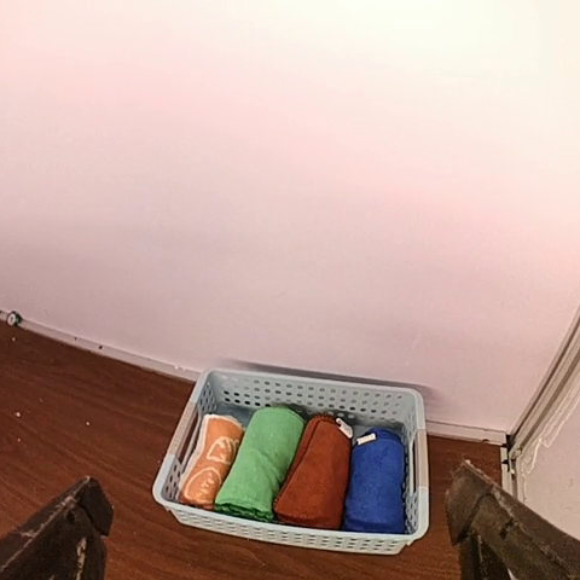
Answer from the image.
what sideways move puts the gripper in line with the rust-brown towel seen at 309,502?
right 1.4 inches
Closer to the TCP: the orange-and-white towel seen at 221,434 or the green towel seen at 248,494?
the green towel
How far off is the blue towel seen at 373,496 from the hand's fingertips?
14.9 inches
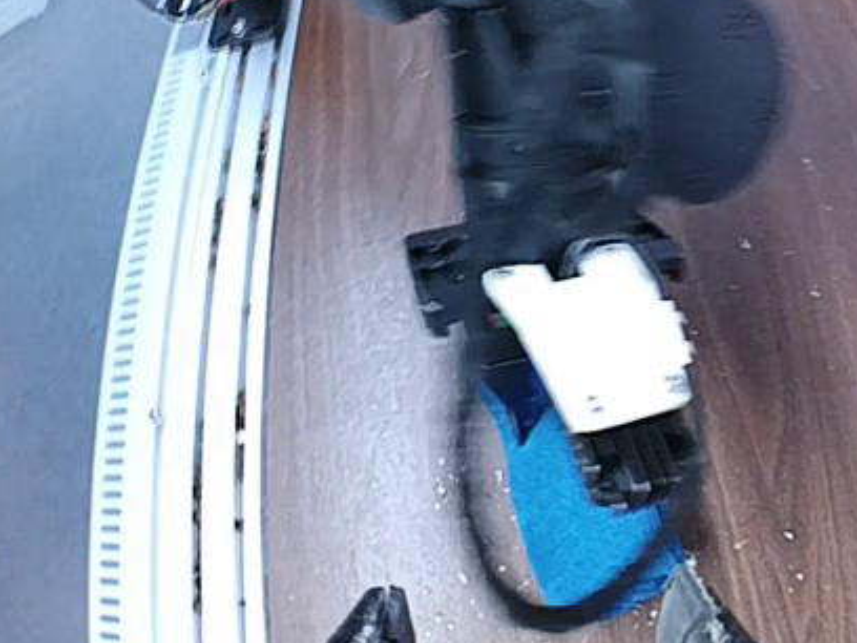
what sideways move puts the gripper in line with the blue towel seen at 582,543?
right 0.9 inches
